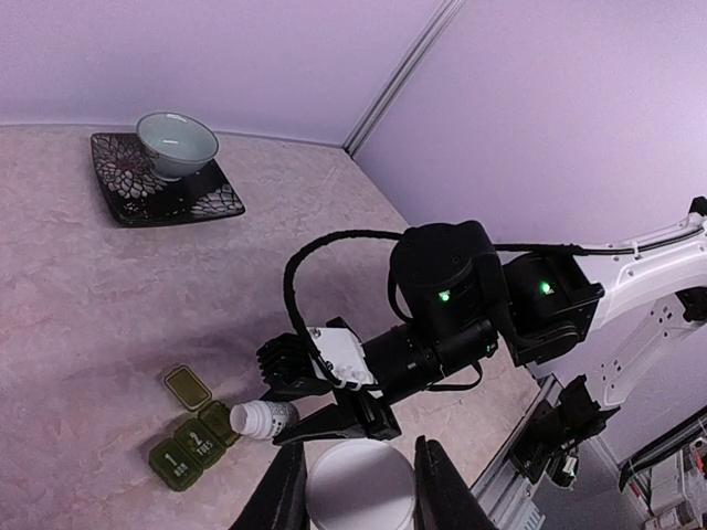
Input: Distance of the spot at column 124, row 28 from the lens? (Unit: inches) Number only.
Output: 16.9
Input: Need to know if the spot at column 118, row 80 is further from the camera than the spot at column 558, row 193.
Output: no
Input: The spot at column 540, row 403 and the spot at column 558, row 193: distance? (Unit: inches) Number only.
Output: 16.0
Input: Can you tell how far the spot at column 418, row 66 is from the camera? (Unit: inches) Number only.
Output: 33.5
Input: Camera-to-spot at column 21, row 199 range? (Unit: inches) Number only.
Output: 13.3
